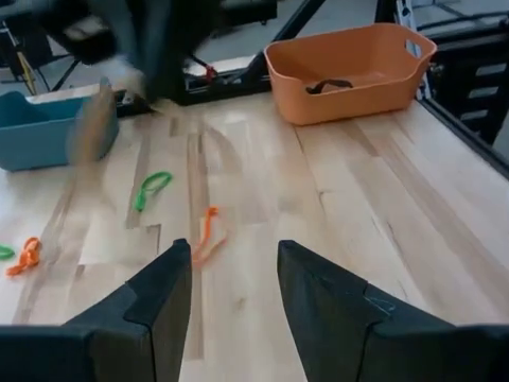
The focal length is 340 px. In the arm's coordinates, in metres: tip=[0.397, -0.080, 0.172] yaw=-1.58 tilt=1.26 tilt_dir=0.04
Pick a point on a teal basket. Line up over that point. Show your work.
Teal basket: pixel (18, 131)
Spot straight below the gripper: below the picture
Error right in the picture ≈ -0.278 m
Error up in the picture ≈ 0.338 m
Picture right, in the arm's axes = (cos(yaw), sin(yaw)) = (cos(-1.58), sin(-1.58)) = (-0.009, -1.000)
Picture up, in the arm's axes = (-sin(yaw), cos(yaw)) = (1.000, -0.009)
Move = error right × picture right + error up × picture up = -0.278 × (-0.009, -1.000) + 0.338 × (1.000, -0.009) = (0.341, 0.275) m
Goal = tip + move = (0.397, -0.080) + (0.341, 0.275) = (0.738, 0.195) m
Length of the move = √(0.341² + 0.275²) = 0.438 m
Lined up before the move (within 0.02 m)? 0.438 ≥ 0.02, so no
